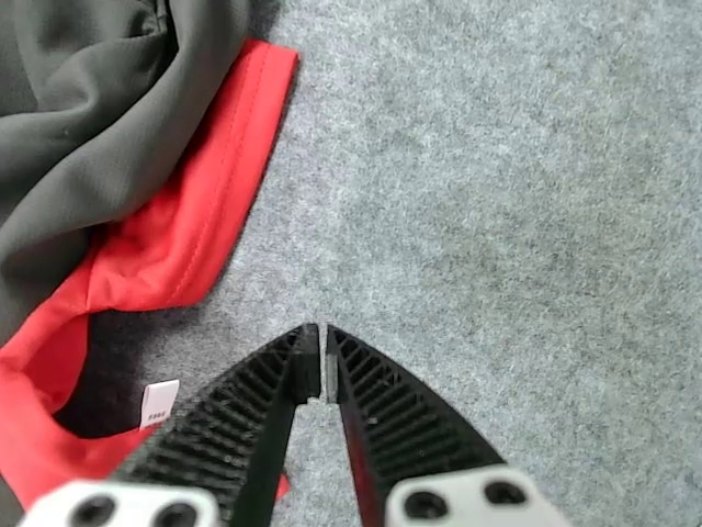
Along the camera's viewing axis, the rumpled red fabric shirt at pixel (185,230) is 174 millimeters out.
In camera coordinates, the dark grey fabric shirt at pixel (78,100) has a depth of 163 millimeters.
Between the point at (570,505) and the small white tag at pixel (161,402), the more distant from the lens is the point at (570,505).
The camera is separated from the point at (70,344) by 167 millimeters.
